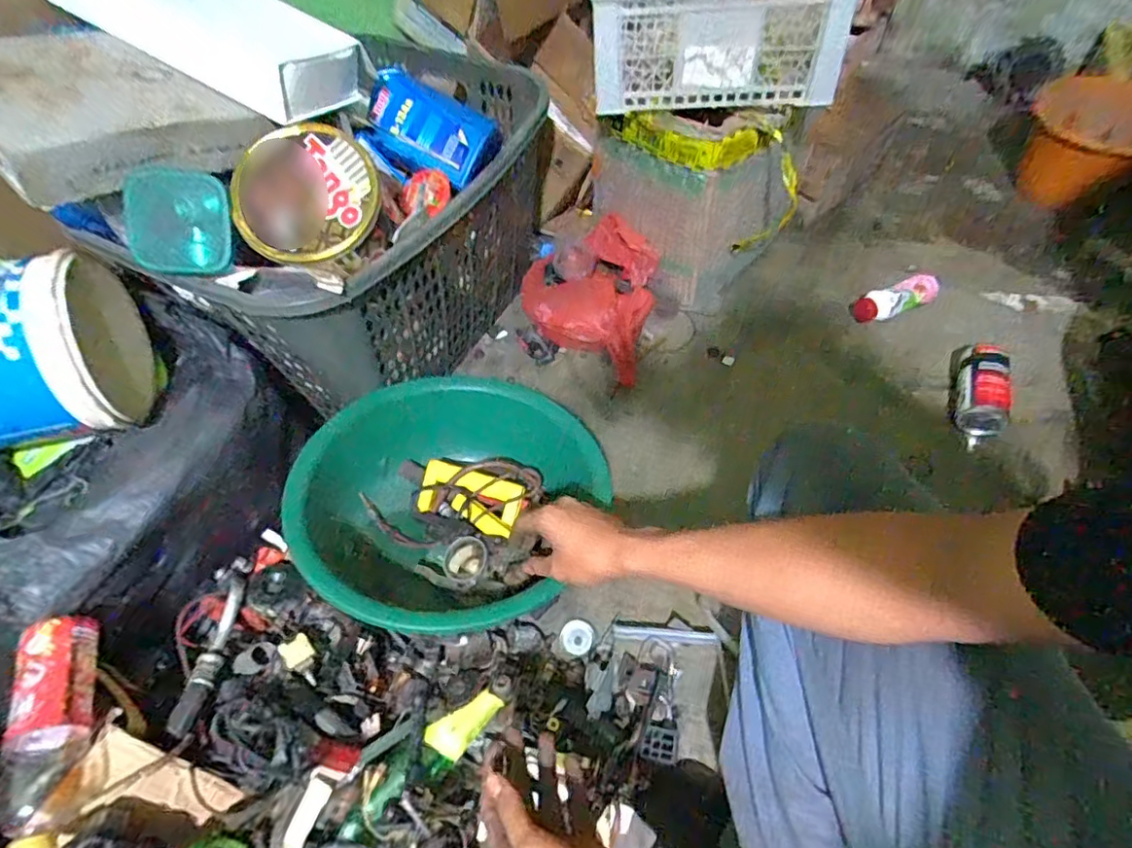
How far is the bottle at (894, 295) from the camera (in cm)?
98.1
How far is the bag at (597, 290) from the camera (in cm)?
97.9
